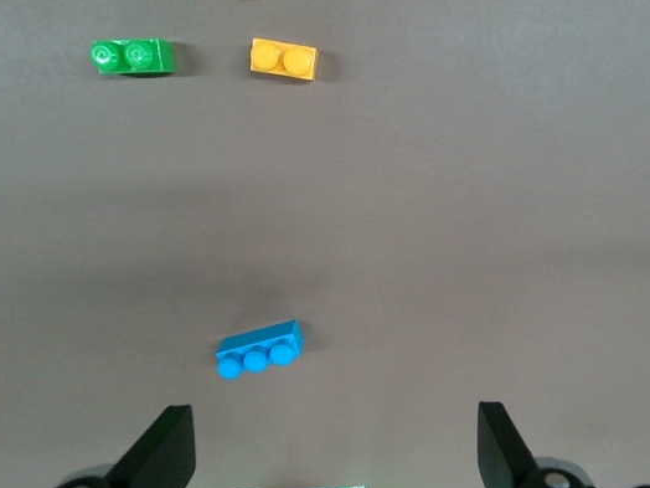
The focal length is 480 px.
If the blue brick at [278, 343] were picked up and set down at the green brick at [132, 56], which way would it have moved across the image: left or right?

Left

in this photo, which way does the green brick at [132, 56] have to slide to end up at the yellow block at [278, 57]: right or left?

Right

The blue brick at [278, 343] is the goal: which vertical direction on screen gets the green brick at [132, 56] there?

Down

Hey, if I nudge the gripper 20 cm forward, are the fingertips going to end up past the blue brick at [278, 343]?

No

